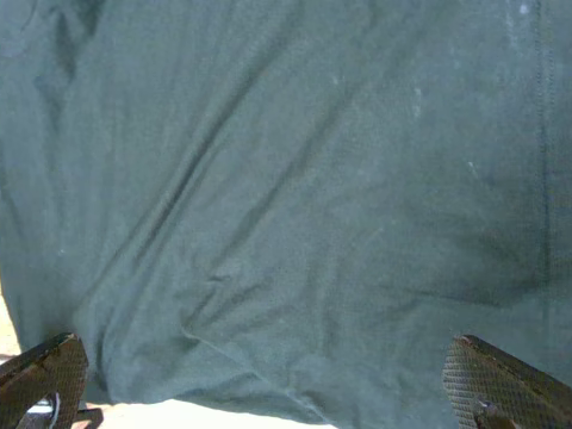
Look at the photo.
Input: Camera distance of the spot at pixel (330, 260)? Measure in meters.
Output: 0.302 m.
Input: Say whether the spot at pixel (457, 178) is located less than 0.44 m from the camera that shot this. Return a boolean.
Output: True
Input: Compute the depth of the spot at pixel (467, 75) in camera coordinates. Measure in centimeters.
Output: 24.2 cm.
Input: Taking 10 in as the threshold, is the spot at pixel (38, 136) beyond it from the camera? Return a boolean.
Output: True
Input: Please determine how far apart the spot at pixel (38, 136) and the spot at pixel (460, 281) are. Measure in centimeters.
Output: 43.8 cm.
